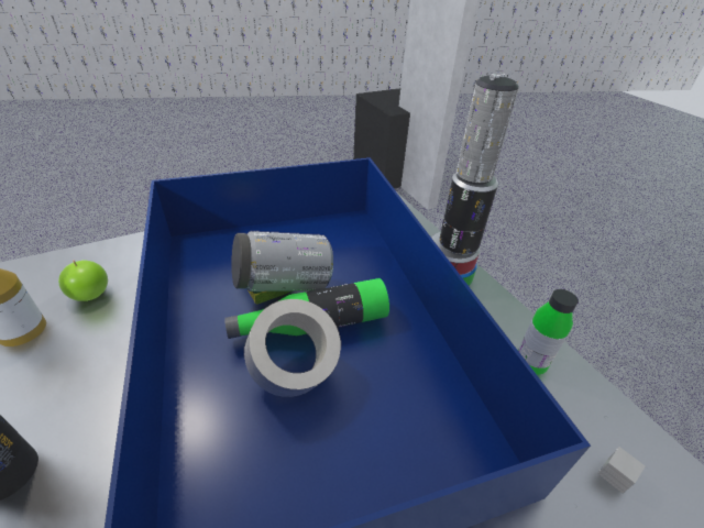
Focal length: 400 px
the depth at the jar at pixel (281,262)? about 56.0 cm
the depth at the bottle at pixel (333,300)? about 57.3 cm
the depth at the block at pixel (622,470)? about 43.7 cm
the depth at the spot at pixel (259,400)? about 51.2 cm
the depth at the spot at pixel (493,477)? about 33.7 cm
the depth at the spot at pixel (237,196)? about 75.9 cm
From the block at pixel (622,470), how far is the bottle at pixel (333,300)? about 38.5 cm
